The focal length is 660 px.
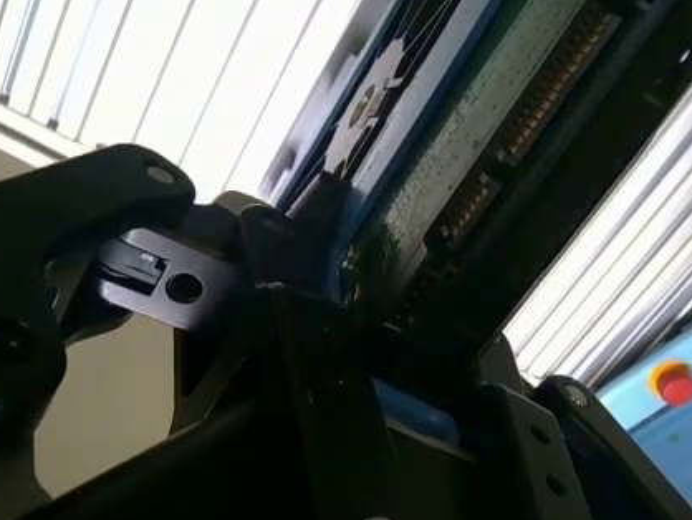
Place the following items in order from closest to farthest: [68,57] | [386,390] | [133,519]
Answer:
[133,519] < [386,390] < [68,57]

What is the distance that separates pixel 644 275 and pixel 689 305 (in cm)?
5.1

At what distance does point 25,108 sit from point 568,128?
514 millimetres

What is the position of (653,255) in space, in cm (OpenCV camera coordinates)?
(25.3, -0.3, 53.9)

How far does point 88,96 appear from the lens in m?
0.51

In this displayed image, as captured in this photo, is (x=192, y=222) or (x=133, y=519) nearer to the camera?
(x=133, y=519)

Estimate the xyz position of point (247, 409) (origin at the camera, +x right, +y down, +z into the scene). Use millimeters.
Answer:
(-13, 20, 87)

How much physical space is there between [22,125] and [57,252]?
500 millimetres

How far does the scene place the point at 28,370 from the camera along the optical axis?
6.9cm

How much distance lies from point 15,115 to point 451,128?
1.638 ft

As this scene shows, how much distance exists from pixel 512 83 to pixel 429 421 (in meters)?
0.06

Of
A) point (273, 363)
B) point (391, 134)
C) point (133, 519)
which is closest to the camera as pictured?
point (133, 519)

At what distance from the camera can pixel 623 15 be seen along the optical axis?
0.315ft

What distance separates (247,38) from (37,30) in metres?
0.16

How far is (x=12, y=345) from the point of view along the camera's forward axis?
0.07 m

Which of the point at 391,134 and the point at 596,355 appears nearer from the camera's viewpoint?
the point at 391,134

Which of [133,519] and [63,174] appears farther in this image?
[63,174]

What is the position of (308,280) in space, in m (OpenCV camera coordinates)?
(-0.007, 0.004, 0.119)

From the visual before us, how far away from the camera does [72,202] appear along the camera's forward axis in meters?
0.10

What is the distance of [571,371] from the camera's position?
59.6 cm

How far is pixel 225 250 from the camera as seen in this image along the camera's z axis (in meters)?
0.12

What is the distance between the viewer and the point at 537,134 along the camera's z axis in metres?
0.10

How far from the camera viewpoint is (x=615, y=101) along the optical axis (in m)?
0.10
